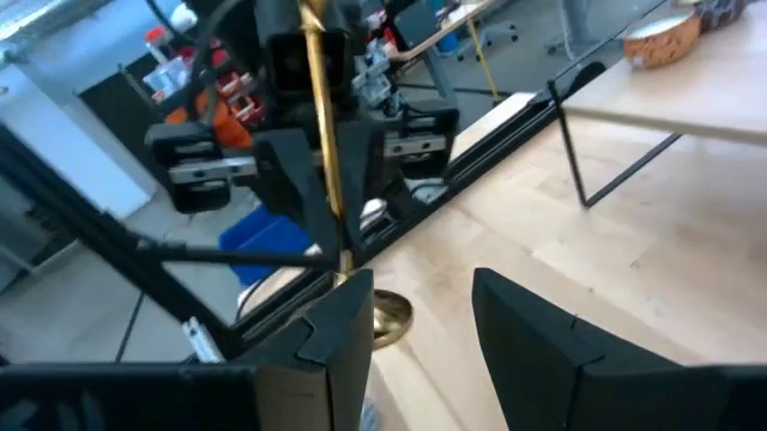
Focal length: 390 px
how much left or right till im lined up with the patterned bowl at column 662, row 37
Right: 253 millimeters.
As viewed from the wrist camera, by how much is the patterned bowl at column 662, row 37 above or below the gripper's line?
Up: 89 millimeters.
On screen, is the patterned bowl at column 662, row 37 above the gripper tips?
Yes.
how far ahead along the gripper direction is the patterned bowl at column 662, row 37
307 millimeters.
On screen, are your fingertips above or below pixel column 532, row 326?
Above.
